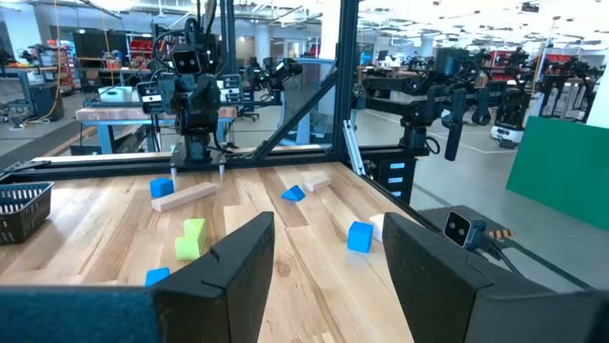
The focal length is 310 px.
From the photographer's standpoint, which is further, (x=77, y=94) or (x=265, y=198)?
(x=77, y=94)

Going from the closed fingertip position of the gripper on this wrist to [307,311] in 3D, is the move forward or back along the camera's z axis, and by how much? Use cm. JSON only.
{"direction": "forward", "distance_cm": 22.7}

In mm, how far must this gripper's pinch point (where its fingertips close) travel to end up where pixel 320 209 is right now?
459

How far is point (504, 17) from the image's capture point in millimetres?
3595

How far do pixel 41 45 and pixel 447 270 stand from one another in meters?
4.787

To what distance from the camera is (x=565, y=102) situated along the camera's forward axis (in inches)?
140.75

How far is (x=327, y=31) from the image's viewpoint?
3.081 m

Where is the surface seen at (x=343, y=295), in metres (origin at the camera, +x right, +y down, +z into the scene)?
(0.042, 0.142, 0.359)

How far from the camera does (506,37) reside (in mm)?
3681

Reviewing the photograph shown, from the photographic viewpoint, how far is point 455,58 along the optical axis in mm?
800

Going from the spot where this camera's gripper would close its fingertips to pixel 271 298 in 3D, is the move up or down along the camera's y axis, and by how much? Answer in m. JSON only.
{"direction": "down", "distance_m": 0.123}

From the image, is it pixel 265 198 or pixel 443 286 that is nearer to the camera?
pixel 443 286

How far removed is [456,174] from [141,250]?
11.185 ft

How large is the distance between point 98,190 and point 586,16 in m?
4.969

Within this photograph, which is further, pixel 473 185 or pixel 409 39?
pixel 409 39

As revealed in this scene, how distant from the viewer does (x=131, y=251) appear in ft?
1.399

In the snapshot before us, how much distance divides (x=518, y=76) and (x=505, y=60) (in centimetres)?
24.6

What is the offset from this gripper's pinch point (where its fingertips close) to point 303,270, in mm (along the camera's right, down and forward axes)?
(-15, 106, 291)

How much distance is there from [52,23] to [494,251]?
4.721 m

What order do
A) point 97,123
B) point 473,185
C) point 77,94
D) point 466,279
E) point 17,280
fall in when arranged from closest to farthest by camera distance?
1. point 466,279
2. point 17,280
3. point 97,123
4. point 473,185
5. point 77,94

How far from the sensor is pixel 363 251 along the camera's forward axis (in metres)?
0.441

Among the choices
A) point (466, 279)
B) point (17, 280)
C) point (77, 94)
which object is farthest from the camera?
point (77, 94)

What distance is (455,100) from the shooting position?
0.775 meters

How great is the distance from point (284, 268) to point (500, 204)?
283.7 cm

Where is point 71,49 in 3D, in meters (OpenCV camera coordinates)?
(-2.728, -1.451, 3.535)

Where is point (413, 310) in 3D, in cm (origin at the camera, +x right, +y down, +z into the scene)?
(3.0, 3.8, 8.6)

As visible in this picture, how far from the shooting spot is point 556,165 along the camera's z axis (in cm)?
257.0
